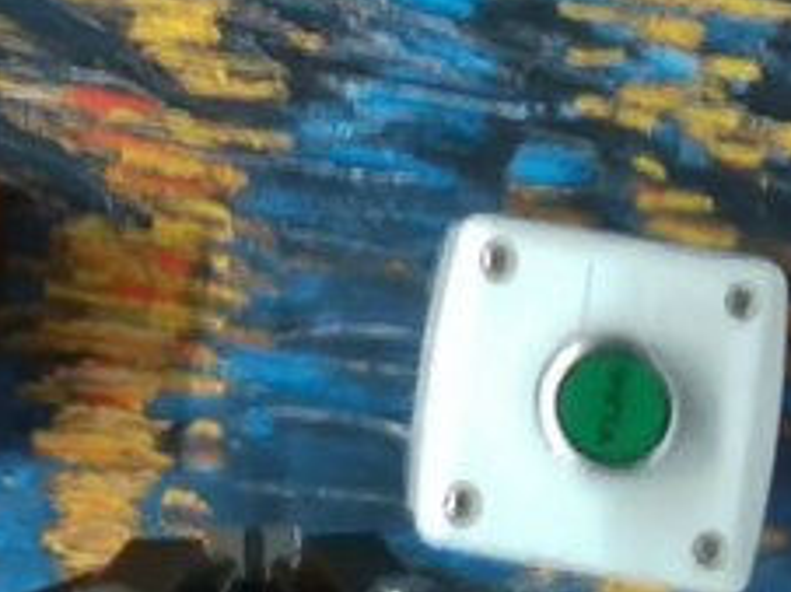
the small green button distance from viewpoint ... 32.4 cm
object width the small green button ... 2.3 cm
